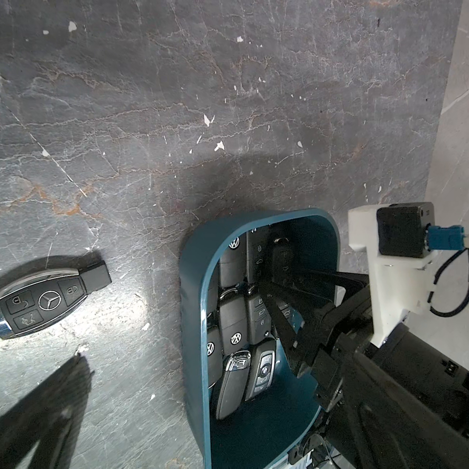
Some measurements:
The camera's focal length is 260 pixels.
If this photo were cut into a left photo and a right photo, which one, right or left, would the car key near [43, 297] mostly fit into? left
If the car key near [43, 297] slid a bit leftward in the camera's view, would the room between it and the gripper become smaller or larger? larger
